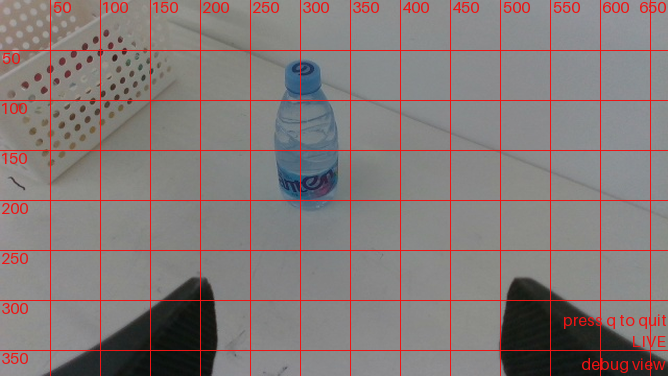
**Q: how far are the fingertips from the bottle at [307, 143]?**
About 0.336 metres

